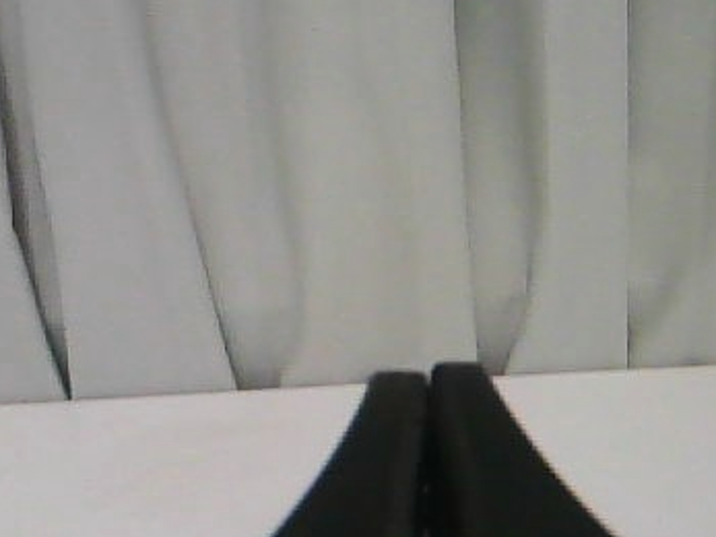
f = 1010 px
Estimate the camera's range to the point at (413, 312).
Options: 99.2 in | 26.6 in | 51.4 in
26.6 in

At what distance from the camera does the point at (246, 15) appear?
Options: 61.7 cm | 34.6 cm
61.7 cm

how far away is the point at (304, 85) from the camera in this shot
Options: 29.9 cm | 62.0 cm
62.0 cm

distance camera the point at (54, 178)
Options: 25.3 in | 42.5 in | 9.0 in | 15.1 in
25.3 in

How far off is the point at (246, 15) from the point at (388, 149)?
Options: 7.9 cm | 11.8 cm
11.8 cm

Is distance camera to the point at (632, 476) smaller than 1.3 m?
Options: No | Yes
Yes

